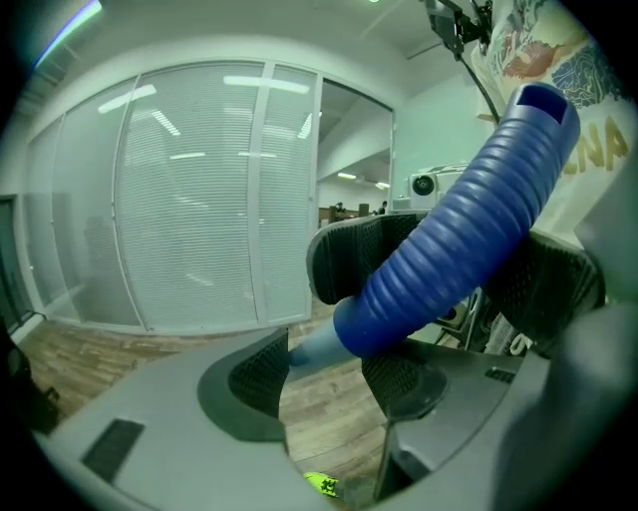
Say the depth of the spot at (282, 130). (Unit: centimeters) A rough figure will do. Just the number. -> 100
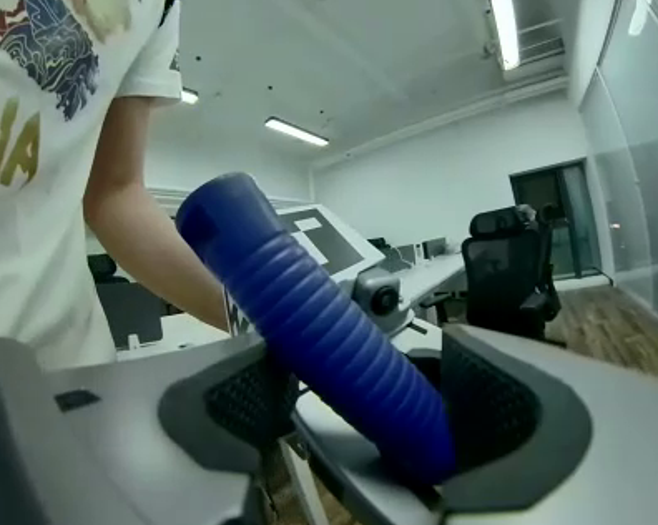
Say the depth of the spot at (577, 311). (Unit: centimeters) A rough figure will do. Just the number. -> 207
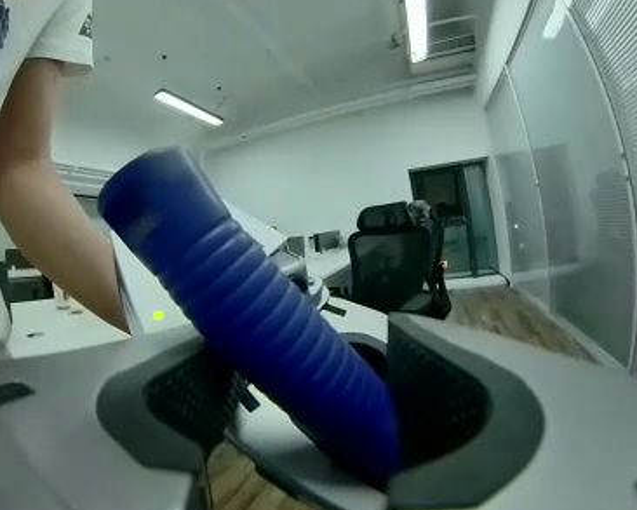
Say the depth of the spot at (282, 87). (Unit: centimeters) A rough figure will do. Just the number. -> 391
